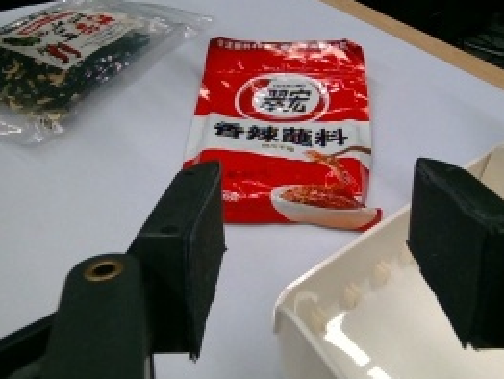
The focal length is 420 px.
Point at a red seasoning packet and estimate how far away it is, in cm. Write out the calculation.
Pixel: (281, 122)
Edges: (192, 130), (370, 136)
Size in the image = sqrt((370 - 192)^2 + (136 - 130)^2) = 178 px
Physical size: about 15.1 cm
Distance from the camera = focal length * physical size / size in the image = 420 * 15.1 / 178 = 35.6 cm
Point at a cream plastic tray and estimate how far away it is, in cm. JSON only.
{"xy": [366, 337], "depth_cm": 23.2}
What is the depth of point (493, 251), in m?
0.07
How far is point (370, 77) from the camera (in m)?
0.43
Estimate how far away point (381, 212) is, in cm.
30.2
